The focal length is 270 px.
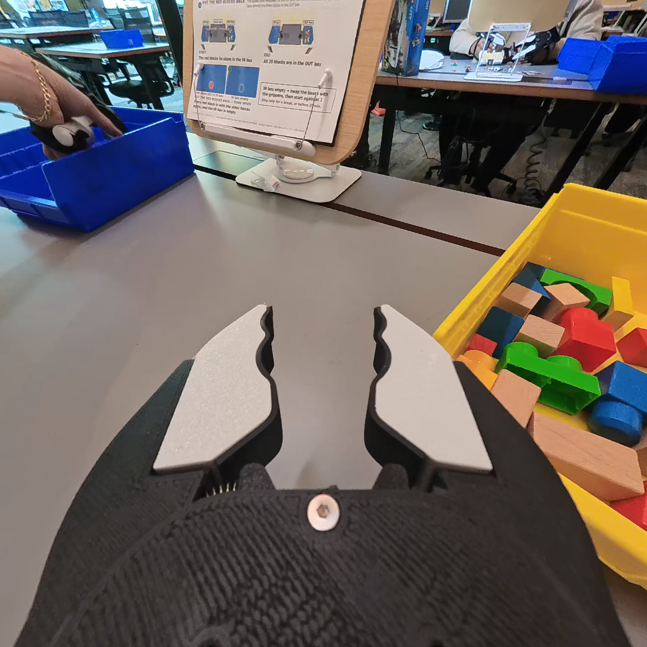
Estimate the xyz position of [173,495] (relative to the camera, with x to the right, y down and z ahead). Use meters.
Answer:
(-0.031, 0.035, 0.056)

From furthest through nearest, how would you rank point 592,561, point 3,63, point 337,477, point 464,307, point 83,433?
point 3,63, point 83,433, point 337,477, point 464,307, point 592,561

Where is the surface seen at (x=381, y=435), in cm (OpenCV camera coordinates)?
(1.5, 2.9, 7.1)

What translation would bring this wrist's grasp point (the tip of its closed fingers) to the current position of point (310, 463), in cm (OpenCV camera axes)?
(-1.0, 11.6, 6.6)

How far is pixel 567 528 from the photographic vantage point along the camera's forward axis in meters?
0.051

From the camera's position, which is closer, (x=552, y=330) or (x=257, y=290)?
(x=552, y=330)

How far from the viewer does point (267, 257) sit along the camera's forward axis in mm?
384

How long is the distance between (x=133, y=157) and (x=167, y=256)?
0.721 ft

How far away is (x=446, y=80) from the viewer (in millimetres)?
1186

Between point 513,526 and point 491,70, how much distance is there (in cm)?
190.3

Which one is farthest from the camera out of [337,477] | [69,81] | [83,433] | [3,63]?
[69,81]

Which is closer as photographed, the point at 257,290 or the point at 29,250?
the point at 257,290

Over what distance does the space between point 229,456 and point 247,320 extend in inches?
2.33

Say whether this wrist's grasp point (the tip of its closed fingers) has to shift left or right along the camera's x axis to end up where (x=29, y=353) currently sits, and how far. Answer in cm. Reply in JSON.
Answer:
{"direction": "left", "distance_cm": 30.6}

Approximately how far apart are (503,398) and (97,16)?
6308 millimetres

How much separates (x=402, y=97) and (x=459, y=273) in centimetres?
151.2

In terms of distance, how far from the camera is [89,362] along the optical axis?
27.5 centimetres

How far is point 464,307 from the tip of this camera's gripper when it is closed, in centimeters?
9.4

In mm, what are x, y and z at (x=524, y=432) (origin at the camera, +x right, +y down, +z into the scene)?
(50, 27, 68)

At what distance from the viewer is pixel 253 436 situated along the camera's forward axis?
0.068 metres

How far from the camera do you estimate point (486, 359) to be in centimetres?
22.9

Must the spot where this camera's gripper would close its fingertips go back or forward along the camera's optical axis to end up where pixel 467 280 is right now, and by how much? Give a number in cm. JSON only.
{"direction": "forward", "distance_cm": 20.0}

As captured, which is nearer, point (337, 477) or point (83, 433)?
point (337, 477)

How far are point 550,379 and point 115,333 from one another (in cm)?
41.8

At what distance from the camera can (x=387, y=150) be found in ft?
6.076

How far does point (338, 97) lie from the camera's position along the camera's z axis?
353mm

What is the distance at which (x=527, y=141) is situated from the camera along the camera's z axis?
2.744m
